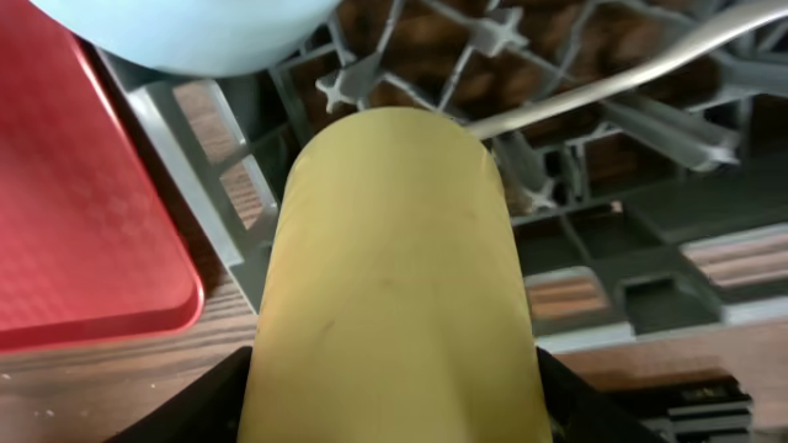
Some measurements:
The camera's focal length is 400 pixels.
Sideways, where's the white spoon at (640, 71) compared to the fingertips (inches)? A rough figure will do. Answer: right by 4 in
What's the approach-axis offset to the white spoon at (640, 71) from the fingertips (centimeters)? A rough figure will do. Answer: 9 cm
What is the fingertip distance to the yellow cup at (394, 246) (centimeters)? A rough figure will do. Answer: 3 cm
